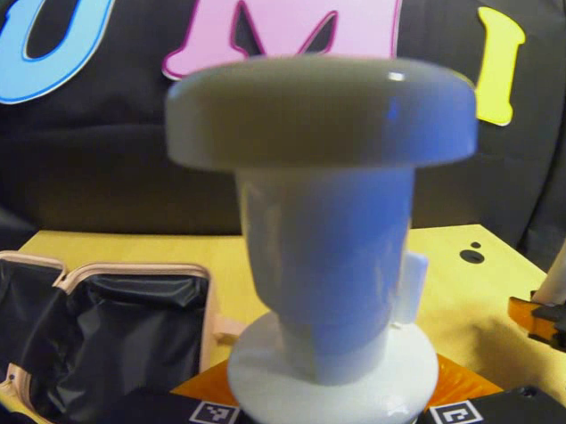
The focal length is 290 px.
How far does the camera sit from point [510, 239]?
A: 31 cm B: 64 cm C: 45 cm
B
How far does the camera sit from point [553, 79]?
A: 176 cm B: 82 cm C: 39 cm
C
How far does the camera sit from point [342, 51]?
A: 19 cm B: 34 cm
B
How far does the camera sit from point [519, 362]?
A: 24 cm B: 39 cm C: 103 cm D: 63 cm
A
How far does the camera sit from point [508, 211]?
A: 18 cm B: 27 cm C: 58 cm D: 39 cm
C
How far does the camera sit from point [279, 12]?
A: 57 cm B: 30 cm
B
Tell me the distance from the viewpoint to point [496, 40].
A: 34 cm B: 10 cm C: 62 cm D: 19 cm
A
